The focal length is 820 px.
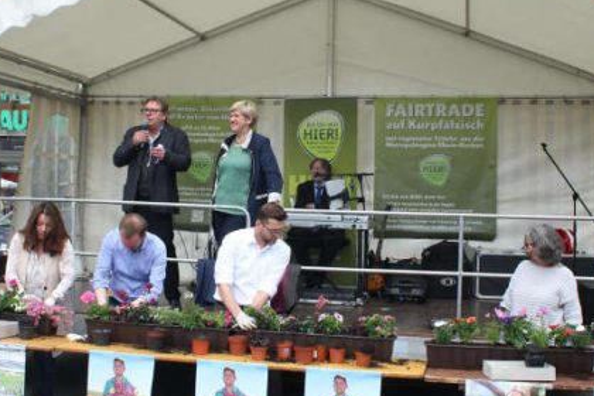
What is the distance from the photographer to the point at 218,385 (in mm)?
4099

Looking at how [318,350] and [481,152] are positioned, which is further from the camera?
[481,152]

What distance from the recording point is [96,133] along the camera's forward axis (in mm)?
10158

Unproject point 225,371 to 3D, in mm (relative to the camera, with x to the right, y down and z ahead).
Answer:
(-356, 863, 4109)

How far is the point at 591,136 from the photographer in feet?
29.3

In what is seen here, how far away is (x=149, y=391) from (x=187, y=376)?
2583mm

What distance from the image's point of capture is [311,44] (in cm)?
934

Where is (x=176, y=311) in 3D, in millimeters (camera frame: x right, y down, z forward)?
(-670, 631, 4558)

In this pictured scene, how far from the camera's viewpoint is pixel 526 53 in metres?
8.85

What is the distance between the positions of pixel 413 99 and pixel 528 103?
4.11 feet

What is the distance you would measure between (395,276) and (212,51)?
11.5 ft

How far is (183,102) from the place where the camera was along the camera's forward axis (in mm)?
9862

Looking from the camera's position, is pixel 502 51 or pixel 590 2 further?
pixel 502 51

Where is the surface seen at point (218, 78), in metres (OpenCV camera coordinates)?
(-0.93, -1.42, 9.70)

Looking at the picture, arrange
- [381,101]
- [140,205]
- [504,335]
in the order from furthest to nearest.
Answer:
[381,101], [140,205], [504,335]

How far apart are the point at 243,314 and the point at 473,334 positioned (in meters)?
1.22

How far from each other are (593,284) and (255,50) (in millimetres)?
4841

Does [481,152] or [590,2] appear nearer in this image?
[590,2]

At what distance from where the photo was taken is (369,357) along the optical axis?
4.16 metres

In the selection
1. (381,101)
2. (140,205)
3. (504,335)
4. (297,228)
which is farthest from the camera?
(381,101)

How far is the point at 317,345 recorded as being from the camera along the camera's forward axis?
4243mm

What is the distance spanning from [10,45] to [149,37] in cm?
169

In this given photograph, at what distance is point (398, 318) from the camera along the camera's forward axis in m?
6.74
